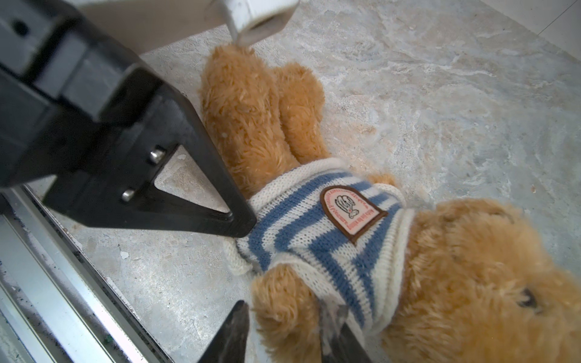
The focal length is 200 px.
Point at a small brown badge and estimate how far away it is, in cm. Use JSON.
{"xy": [349, 209], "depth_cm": 12.5}
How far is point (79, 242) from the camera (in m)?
0.20
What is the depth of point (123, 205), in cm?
9.0
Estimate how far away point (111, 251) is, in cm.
20.4
